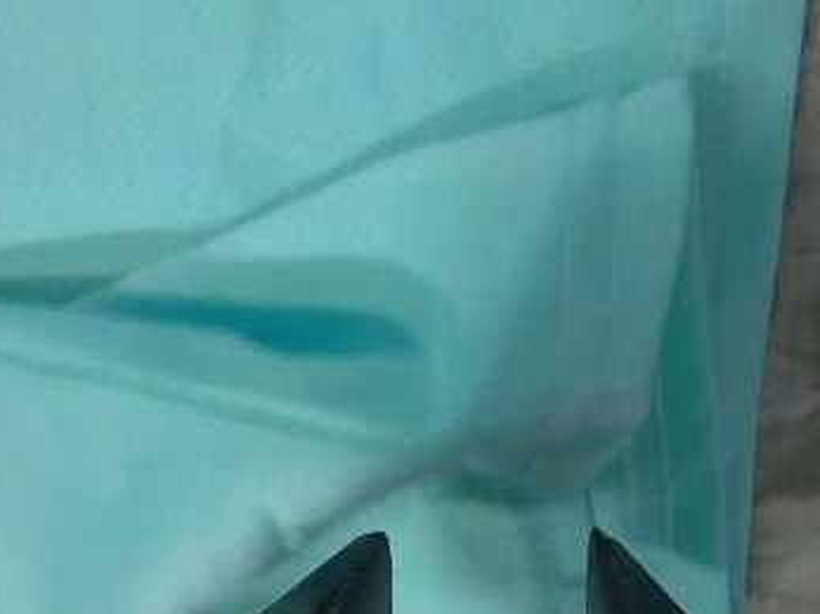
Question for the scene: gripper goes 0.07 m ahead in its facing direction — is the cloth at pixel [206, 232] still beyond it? No
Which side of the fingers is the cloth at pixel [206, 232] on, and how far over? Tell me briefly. Approximately 0.045 m to the left.
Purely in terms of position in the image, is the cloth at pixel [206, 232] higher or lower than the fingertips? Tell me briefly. The cloth at pixel [206, 232] is higher in the image.
